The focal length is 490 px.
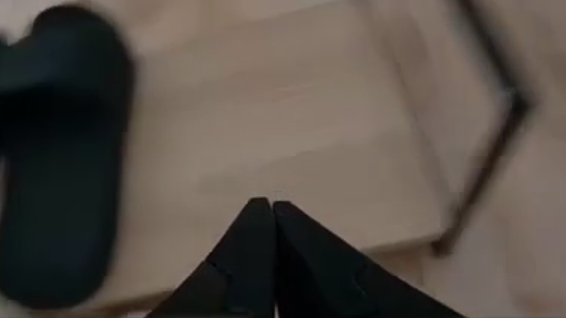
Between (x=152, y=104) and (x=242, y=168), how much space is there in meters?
0.096

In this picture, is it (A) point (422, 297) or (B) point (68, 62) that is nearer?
(A) point (422, 297)

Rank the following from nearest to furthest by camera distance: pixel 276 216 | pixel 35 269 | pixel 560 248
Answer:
pixel 276 216 → pixel 35 269 → pixel 560 248

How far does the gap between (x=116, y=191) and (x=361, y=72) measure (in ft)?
0.624

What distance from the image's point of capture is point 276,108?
34.6cm

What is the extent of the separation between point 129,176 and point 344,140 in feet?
0.500

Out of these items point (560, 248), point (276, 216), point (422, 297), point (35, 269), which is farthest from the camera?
point (560, 248)

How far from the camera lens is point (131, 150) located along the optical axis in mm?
349

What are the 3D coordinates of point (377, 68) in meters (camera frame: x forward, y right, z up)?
(0.350, 0.065, 0.064)

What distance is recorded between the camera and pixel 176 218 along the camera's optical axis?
318 millimetres

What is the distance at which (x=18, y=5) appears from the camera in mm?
526

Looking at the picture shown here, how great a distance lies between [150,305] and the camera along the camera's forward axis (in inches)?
12.14

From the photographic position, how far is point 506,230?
1.103 feet

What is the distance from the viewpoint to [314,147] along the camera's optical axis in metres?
0.327

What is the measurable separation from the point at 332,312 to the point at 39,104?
34.8 centimetres

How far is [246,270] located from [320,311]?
12 mm

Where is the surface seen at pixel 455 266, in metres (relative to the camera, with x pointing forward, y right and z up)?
(0.331, 0.110, -0.069)

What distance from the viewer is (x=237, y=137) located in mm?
339

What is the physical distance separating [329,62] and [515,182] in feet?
0.496

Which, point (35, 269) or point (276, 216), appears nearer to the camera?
point (276, 216)

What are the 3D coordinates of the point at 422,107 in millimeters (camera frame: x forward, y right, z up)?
(388, 106, 40)

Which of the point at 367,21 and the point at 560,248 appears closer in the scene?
the point at 560,248

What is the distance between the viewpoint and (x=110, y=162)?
32.9 centimetres
